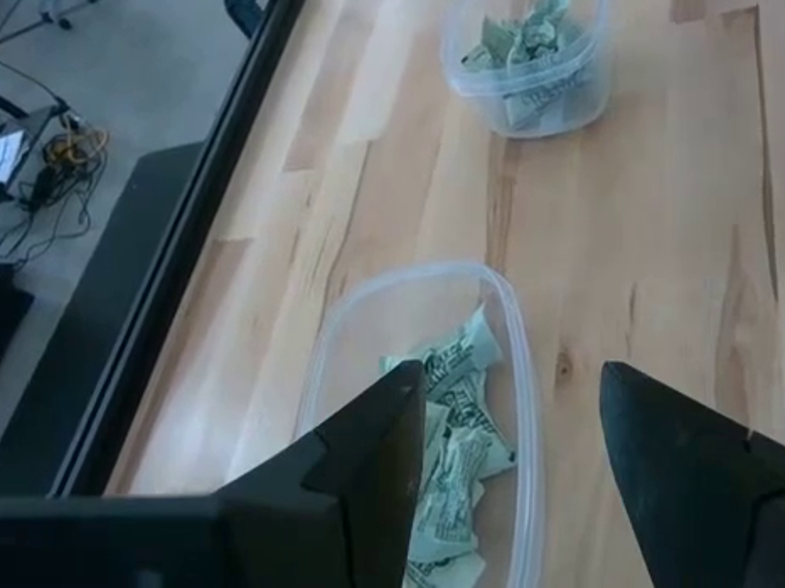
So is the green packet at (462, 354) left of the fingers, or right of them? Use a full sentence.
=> With the gripper as reference, the green packet at (462, 354) sits to the left.
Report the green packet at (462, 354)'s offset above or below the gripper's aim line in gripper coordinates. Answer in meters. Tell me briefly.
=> Move the gripper 0.050 m down.
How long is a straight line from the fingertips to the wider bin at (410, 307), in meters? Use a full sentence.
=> From the fingertips, the distance to the wider bin at (410, 307) comes to 0.184 m.
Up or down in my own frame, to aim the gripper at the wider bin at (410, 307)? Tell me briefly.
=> Move the gripper down.
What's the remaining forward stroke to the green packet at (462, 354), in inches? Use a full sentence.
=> Moving straight along its axis, the tool tip reaches the level of the green packet at (462, 354) after 4.4 in.
